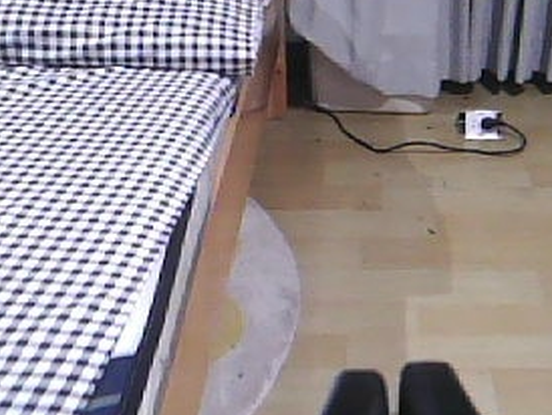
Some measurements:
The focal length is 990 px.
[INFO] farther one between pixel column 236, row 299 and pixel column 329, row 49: pixel column 329, row 49
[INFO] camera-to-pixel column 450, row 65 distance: 9 feet
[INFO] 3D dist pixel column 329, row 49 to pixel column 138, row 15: 3 feet
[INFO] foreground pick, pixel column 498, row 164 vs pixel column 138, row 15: pixel column 138, row 15
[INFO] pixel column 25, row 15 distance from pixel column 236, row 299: 2 feet
